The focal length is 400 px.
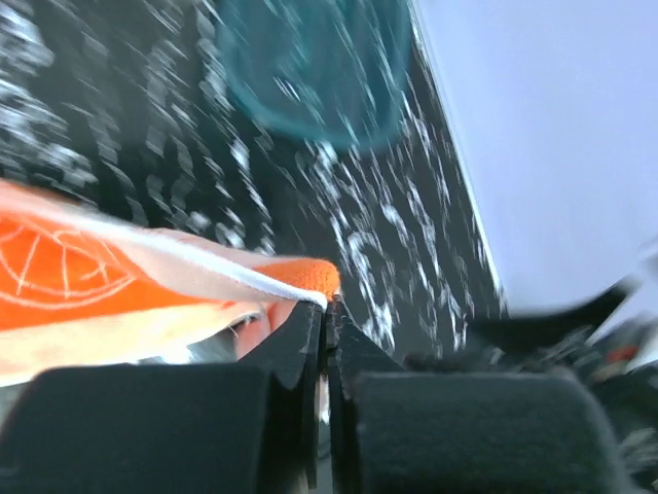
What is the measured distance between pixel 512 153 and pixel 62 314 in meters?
0.67

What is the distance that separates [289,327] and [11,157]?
1.405ft

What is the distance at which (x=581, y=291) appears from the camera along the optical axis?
0.65 metres

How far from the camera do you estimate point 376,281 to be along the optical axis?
1.893ft

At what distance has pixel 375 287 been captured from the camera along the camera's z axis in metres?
0.57

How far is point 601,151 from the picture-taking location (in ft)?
1.85

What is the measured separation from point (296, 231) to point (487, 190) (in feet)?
1.27

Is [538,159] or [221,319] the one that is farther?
[538,159]

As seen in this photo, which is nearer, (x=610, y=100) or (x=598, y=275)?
(x=610, y=100)

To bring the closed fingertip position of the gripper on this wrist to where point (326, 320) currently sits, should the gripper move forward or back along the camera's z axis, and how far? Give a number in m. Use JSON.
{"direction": "back", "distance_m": 0.038}

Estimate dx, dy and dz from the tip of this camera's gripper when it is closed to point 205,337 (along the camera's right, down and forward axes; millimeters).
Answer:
(-137, 76, 295)

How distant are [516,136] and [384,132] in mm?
225

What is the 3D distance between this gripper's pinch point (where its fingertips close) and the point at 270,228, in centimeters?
37.0

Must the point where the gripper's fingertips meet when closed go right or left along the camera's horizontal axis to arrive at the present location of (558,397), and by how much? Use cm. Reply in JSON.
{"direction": "right", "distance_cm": 2.0}

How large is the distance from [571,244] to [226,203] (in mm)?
535

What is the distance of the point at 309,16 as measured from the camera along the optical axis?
579 mm

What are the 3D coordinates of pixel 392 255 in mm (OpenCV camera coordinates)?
(91, 7, 596)

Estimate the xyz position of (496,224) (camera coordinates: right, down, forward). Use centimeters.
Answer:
(29.8, -4.7, 72.0)

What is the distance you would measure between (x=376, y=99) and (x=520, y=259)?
14.94 inches

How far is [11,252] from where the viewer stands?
370 mm

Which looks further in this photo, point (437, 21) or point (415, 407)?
point (437, 21)

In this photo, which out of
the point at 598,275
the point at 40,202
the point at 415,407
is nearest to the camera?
the point at 415,407

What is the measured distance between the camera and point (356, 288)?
0.56 meters

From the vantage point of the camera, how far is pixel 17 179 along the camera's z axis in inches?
15.27

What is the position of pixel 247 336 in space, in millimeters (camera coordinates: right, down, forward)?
(-95, 97, 456)

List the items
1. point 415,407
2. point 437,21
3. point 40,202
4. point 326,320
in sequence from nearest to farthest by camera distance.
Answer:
point 415,407
point 326,320
point 40,202
point 437,21

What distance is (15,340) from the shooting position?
0.37 meters
